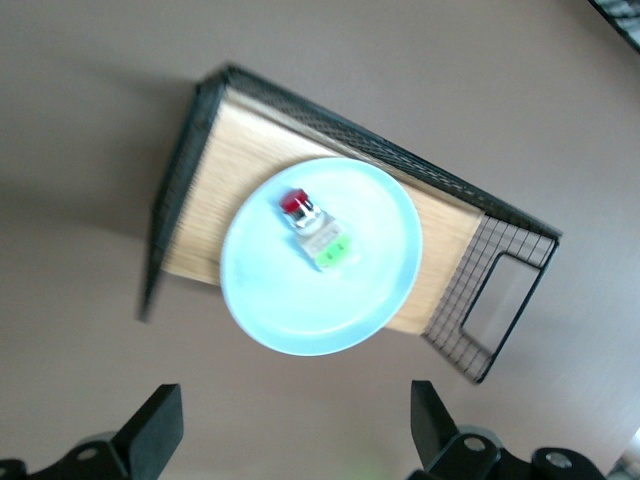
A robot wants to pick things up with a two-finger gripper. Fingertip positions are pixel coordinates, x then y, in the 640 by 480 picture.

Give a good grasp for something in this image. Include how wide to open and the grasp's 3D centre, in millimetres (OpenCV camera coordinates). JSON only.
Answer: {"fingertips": [[308, 273], [353, 227]], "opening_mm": 58, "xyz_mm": [7, 5, 347]}

